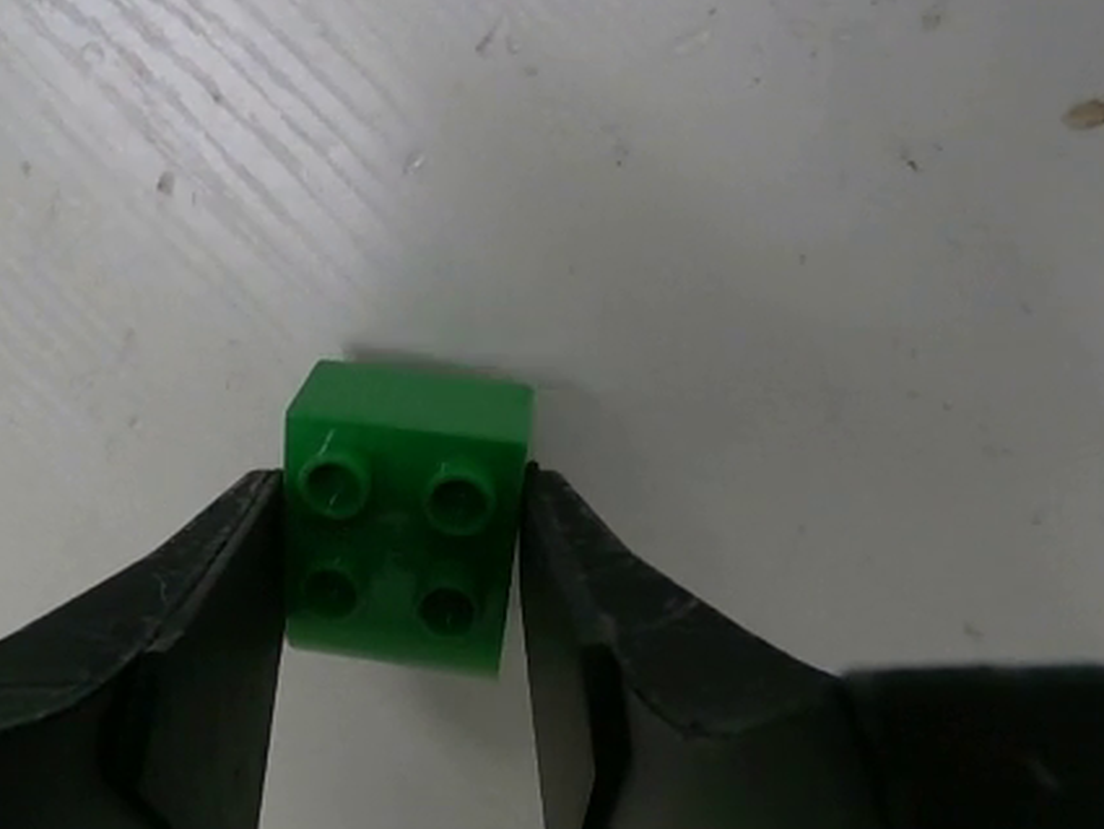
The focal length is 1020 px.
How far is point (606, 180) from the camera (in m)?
0.142
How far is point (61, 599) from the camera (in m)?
0.175
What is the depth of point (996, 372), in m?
0.145
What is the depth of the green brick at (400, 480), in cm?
14.4
